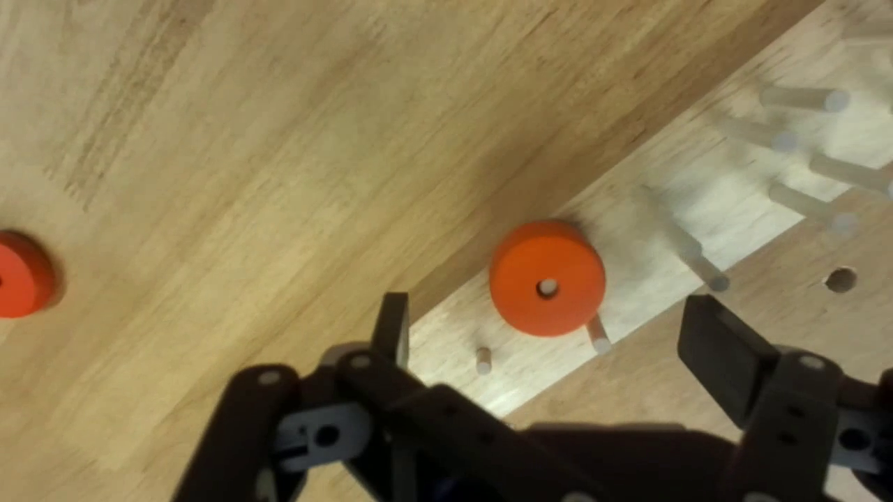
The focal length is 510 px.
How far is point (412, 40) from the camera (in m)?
0.17
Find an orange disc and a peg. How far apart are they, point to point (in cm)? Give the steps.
Orange disc: pixel (547, 269), depth ≈ 16.5 cm
Peg: pixel (823, 100), depth ≈ 13.8 cm
Difference across the image ≈ 8.3 cm
Depth difference = 16.5 − 13.8 = 2.7 cm
Straight-line distance = √(difference across the image² + depth difference²) = √(8.3² + 2.7²) = 8.7 cm
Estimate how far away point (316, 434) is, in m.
0.11
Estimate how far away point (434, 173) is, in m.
0.19
